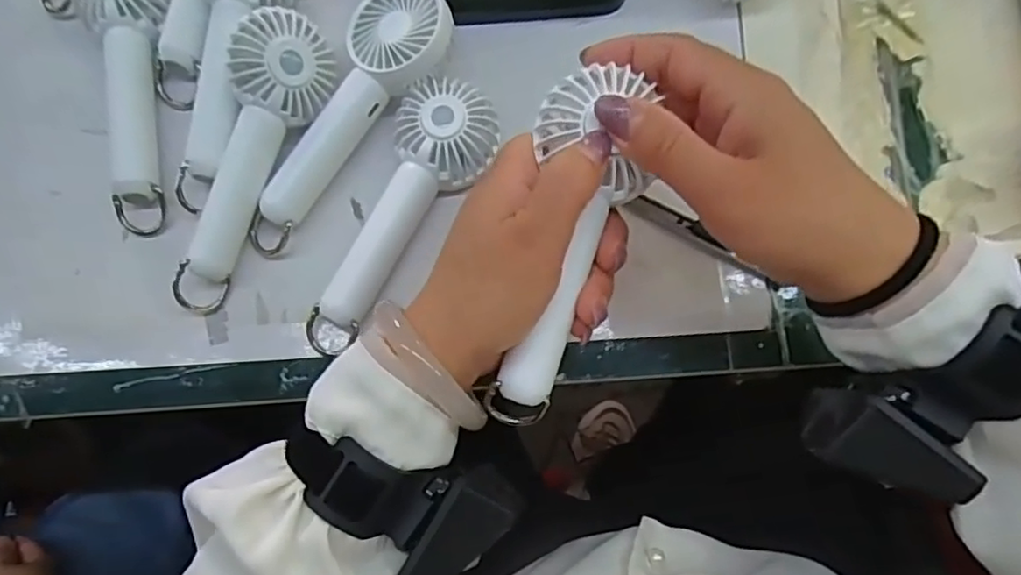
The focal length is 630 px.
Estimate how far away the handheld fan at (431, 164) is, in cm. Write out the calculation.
Opposite edges: (476, 88), (307, 340)
Real size ≈ 16.5 cm
Size in the image = √((476 − 307)² + (340 − 88)²) = 303 px
Distance = focal length × real size ÷ size in the image = 630 × 16.5 ÷ 303 = 34.3 cm
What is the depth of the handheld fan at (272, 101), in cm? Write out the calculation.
Opposite edges: (283, 6), (212, 313)
Real size ≈ 17.1 cm
Size in the image = √((283 − 212)² + (313 − 6)²) = 315 px
Distance = focal length × real size ÷ size in the image = 630 × 17.1 ÷ 315 = 34.2 cm
